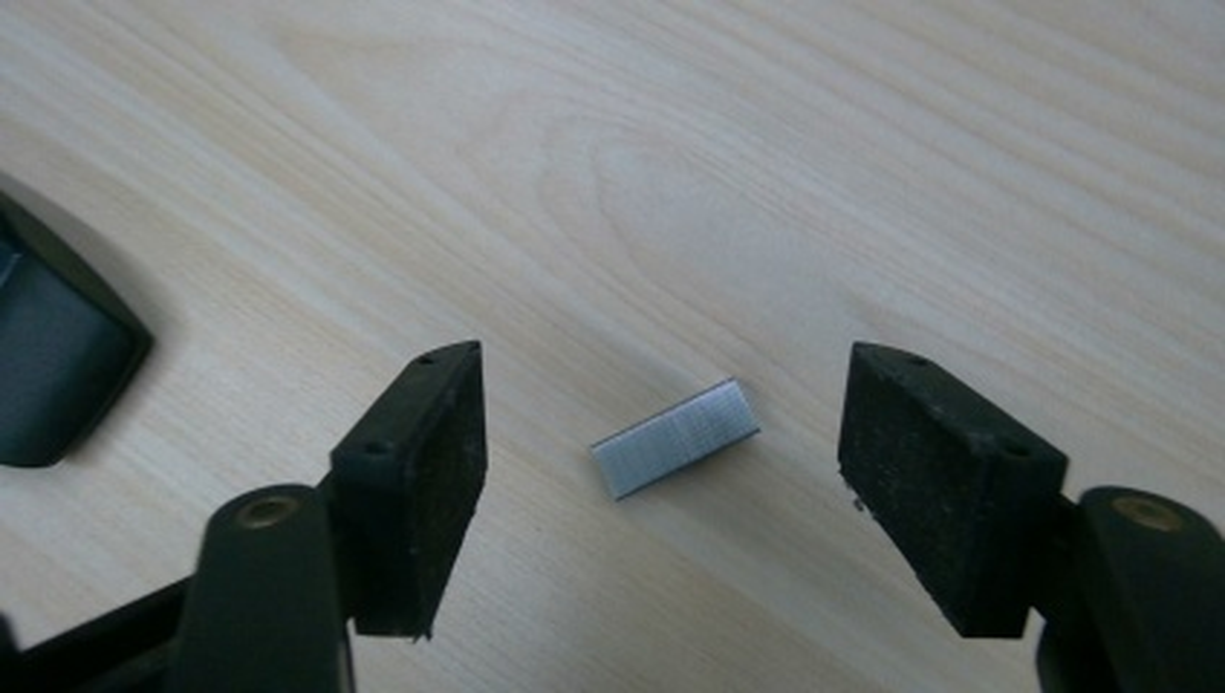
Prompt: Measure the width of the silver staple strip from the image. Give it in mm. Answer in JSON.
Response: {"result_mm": 12}

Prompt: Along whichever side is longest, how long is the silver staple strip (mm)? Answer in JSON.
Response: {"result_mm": 33}

